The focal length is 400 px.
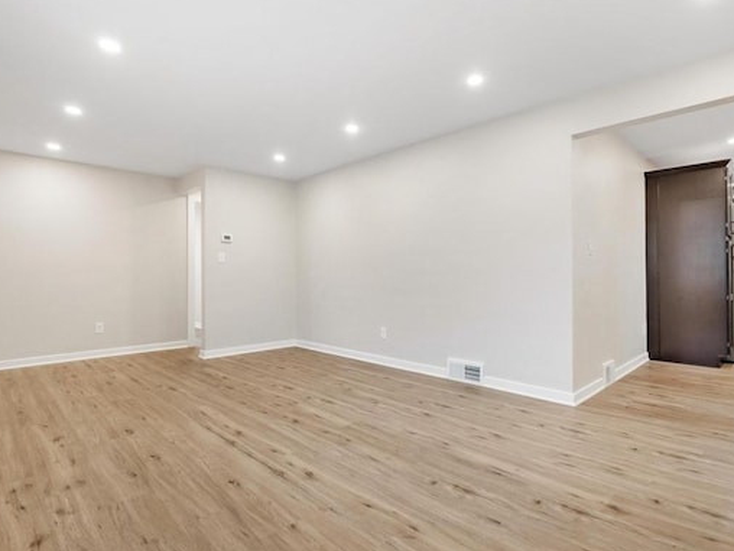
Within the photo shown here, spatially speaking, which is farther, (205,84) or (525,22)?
(205,84)

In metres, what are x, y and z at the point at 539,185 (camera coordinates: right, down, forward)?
(1.49, -0.77, 3.34)

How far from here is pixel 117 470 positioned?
2297 mm

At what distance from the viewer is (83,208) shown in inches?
213

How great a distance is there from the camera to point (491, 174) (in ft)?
12.1

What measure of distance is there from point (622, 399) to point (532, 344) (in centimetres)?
86

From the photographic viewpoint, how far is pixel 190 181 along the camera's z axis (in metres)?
5.81

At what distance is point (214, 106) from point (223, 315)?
285cm

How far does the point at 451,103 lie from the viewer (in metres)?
3.33

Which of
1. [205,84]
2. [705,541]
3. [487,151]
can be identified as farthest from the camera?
[487,151]

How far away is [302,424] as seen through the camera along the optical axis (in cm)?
290

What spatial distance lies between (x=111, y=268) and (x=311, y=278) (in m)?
2.59

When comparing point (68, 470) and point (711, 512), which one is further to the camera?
point (68, 470)

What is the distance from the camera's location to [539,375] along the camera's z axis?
3.33 meters

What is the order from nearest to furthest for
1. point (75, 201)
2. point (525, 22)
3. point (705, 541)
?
1. point (705, 541)
2. point (525, 22)
3. point (75, 201)

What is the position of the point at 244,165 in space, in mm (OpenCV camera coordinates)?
(-1577, -1441, 5398)

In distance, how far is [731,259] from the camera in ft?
13.9

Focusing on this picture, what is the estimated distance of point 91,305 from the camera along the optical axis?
17.8 ft

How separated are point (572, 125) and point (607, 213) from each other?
1122 millimetres

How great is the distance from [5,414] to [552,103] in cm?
499

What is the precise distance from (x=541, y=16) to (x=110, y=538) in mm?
3241

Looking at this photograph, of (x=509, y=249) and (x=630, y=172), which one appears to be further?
(x=630, y=172)

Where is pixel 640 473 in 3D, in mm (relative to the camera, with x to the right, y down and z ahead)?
(1460, 1052, 2032)
